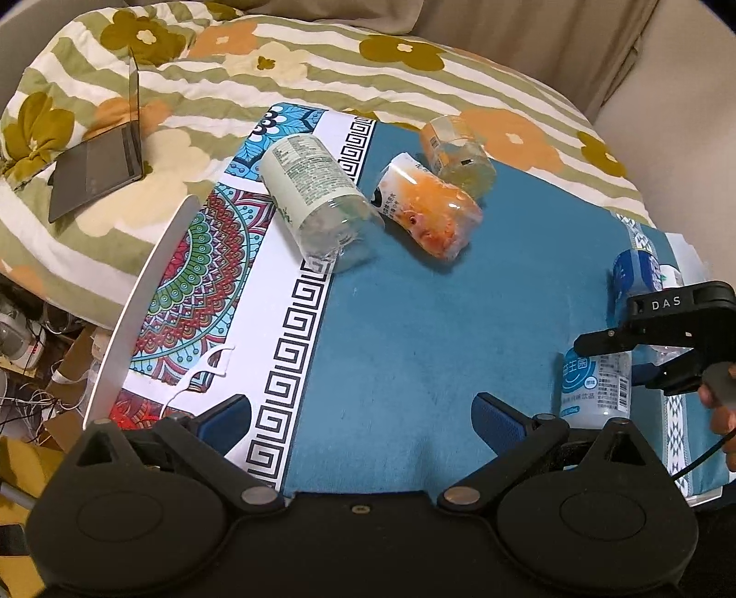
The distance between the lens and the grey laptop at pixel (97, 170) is 48.9cm.
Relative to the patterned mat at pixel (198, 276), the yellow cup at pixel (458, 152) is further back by 3.8cm.
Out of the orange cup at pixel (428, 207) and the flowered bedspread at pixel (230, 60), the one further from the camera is the flowered bedspread.
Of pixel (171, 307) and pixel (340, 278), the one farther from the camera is pixel (340, 278).
